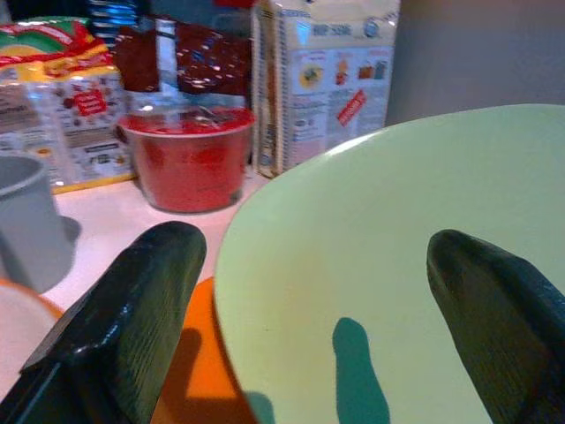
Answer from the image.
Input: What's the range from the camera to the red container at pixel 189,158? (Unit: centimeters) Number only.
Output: 32.1
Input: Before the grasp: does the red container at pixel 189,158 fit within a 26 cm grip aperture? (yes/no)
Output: yes
